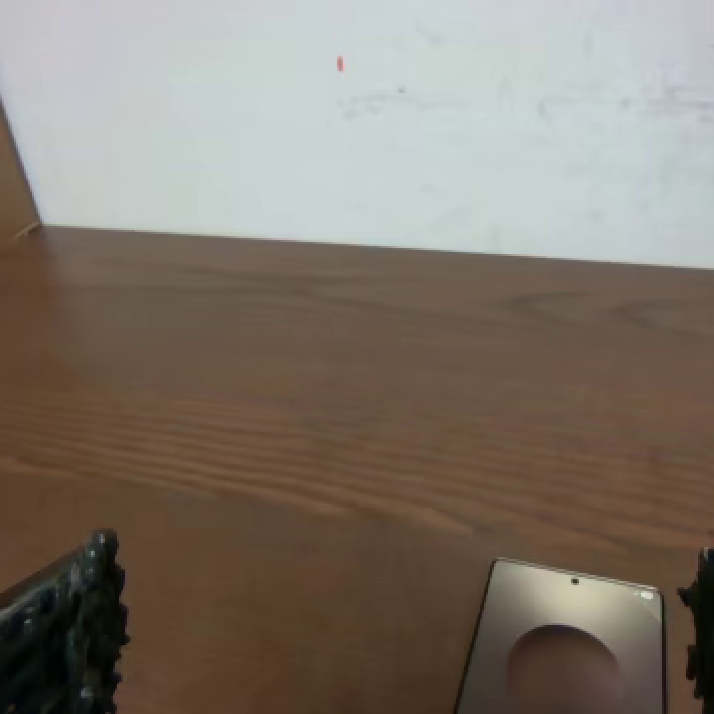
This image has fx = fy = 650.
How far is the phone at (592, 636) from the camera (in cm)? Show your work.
Real size ≈ 7.7 cm
Endpoints: (475, 636), (665, 636)
Apparent size = 665 − 475 = 190 px
Distance = focal length × real size / apparent size = 650 × 7.7 / 190 = 26.3 cm
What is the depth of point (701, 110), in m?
0.521
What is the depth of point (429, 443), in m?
0.381
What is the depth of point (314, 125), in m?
0.586
